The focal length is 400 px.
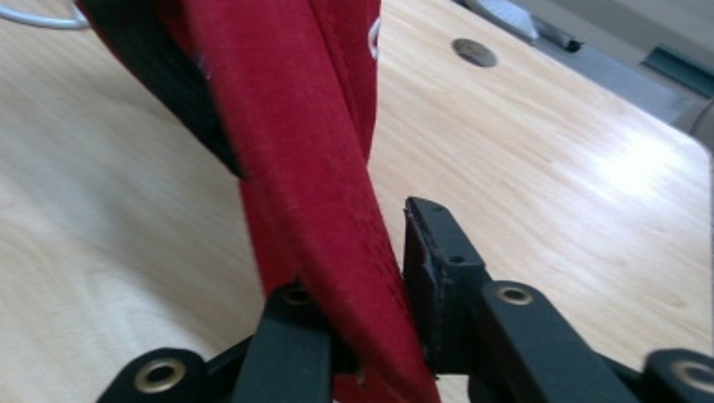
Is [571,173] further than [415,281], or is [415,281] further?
[571,173]

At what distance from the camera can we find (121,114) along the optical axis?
23.6 centimetres

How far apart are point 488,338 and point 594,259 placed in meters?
0.241

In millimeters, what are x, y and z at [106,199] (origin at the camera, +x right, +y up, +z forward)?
(-126, 1, 199)

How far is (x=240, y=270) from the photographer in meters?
0.196

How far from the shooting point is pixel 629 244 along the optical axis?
28.7cm

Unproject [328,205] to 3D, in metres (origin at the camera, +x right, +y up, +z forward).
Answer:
(-0.005, -0.001, 0.077)

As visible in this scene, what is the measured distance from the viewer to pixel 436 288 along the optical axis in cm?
7.9

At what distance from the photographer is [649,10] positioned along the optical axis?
1.103 meters

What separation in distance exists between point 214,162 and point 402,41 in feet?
0.762

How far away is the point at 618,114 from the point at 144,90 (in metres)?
0.425

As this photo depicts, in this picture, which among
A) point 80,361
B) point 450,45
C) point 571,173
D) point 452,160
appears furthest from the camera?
point 450,45

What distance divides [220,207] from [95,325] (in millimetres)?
80

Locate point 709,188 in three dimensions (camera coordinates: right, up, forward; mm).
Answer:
(315, 12, 367)

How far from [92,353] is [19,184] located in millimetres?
97

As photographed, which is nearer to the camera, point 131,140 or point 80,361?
point 80,361

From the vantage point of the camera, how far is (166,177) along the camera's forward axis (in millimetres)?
217

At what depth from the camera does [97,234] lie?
18.6cm

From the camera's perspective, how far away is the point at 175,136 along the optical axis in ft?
0.776

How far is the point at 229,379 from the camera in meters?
0.067

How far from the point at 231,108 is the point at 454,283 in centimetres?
5.1

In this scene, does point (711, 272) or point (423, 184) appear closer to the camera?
point (423, 184)

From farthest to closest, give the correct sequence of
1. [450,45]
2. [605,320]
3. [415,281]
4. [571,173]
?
[450,45] → [571,173] → [605,320] → [415,281]
